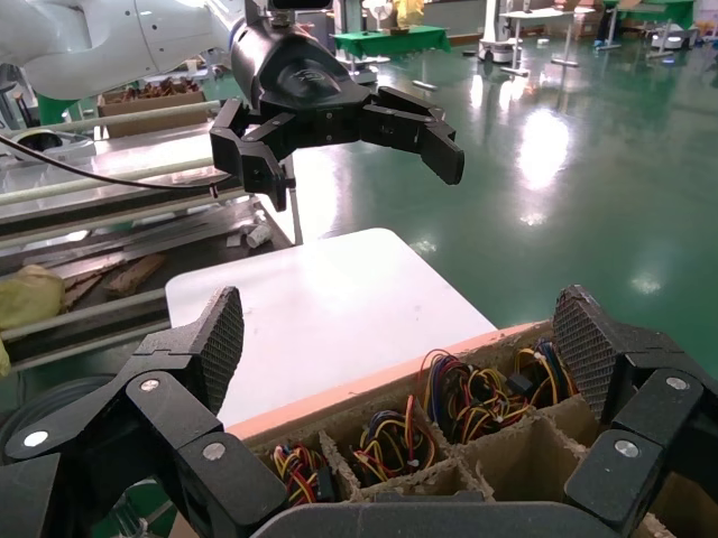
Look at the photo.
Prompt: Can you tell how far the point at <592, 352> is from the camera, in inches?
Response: It's about 4.7 in away.

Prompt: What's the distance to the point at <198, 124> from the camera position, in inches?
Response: That's 66.3 in.

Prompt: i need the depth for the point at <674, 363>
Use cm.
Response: Approximately 10.4 cm.

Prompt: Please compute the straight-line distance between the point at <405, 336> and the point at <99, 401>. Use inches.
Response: Estimated: 34.1 in.

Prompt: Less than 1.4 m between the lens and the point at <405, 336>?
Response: yep

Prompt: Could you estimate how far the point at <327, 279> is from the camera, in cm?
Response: It's about 111.8 cm away.

